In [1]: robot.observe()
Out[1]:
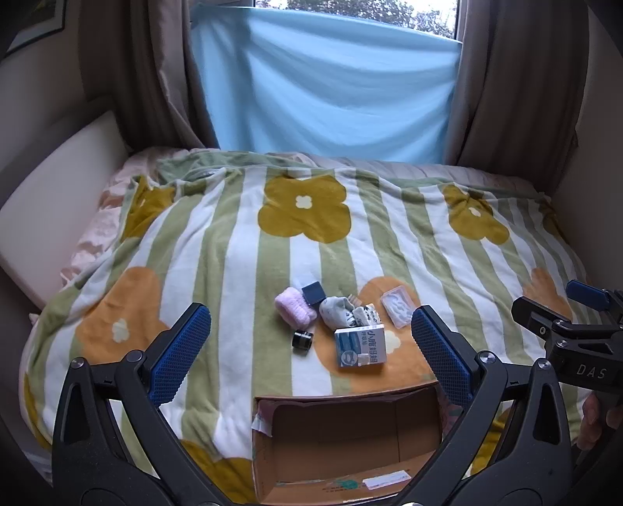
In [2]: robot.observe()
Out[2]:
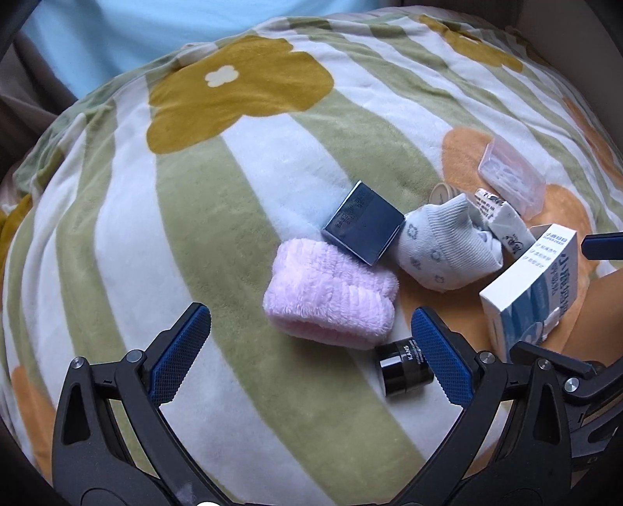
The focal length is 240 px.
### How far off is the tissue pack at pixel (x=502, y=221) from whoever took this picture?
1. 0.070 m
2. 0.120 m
2

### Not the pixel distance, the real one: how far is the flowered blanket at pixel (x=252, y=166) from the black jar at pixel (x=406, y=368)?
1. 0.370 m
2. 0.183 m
2

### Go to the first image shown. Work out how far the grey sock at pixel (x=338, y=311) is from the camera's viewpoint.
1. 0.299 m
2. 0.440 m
2

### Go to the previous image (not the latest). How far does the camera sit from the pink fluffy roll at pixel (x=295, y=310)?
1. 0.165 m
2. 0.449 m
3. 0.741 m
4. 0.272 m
2

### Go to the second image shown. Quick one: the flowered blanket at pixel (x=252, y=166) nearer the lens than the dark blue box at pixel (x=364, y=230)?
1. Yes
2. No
2

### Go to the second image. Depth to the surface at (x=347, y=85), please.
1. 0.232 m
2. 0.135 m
1

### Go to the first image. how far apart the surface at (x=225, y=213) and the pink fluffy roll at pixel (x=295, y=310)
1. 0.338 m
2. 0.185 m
1

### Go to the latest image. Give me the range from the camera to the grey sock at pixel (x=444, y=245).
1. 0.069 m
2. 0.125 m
2

